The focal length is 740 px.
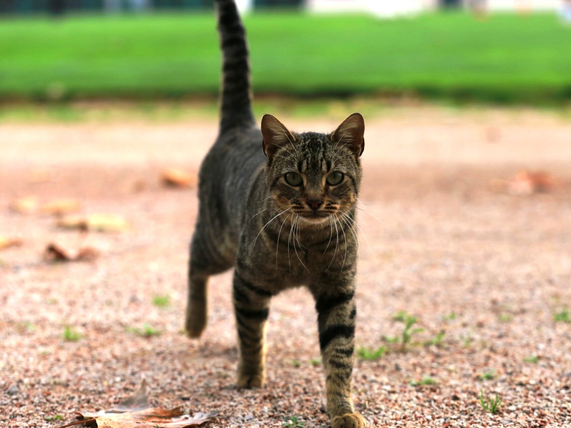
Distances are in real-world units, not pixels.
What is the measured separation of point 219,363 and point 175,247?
2.06 metres

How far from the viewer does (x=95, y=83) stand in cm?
1416

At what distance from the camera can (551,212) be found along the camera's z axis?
6446 millimetres

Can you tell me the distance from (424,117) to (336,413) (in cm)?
957

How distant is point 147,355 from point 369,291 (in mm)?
1546

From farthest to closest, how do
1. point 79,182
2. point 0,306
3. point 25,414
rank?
point 79,182
point 0,306
point 25,414

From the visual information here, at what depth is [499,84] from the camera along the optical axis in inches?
520

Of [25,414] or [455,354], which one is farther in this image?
[455,354]

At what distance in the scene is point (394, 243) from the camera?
5.60 m

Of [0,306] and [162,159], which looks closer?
[0,306]

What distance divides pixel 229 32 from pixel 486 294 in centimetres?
216

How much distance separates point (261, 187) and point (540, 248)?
2.97 meters

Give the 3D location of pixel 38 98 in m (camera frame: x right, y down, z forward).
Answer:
(-4.46, -2.08, 13.38)

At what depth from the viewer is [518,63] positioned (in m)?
15.7

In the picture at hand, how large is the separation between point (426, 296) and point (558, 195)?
318 centimetres

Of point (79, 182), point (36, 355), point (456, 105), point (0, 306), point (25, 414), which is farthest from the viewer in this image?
point (456, 105)

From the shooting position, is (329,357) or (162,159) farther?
(162,159)

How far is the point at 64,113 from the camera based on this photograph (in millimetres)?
12463

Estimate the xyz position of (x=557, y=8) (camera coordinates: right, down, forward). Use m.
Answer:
(13.79, -10.44, 37.43)

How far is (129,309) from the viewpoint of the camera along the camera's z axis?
4243mm

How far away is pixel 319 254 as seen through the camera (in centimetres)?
300

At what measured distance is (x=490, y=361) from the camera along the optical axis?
11.3 ft

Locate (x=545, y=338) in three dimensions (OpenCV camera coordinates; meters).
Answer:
(1.31, 0.63, 3.71)
